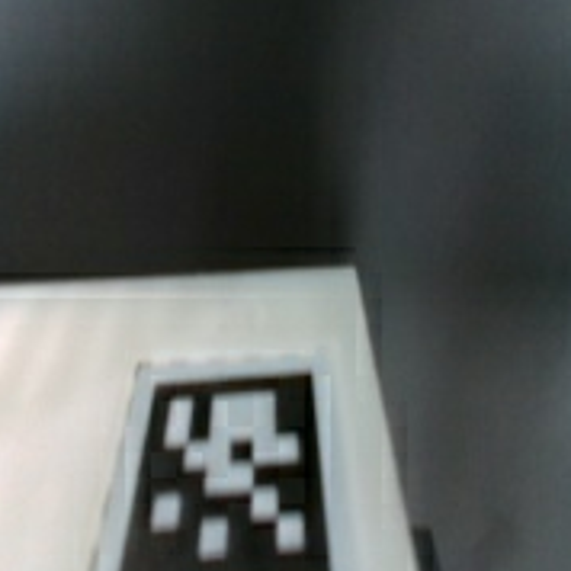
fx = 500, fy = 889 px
(1) How far into the scene is pixel (x=251, y=203), counting from the camera? [cm] Just the number.
Solution: 9.0
(2) Distance of pixel (x=489, y=322) from camera < 21 centimeters?
Solution: yes
(3) camera to pixel (x=267, y=81) distance pls
[cm] Just the number.
Solution: 8.4
(4) What's the as-the-crow-flies distance from pixel (x=251, y=203) to pixel (x=267, y=81)? [cm] Just the number.
Solution: 1.3
(5) From where this photo was taken, how far away is pixel (x=466, y=88)? [cm] Just the number.
Solution: 8.5
(6) Report the depth value at pixel (x=418, y=88). [cm] Just the number.
Solution: 8.5
(7) Estimate depth: pixel (x=518, y=1). [cm] Just the number.
Solution: 8.1
(8) distance from camera to pixel (x=386, y=389)? [cm] Just the number.
Solution: 9.9
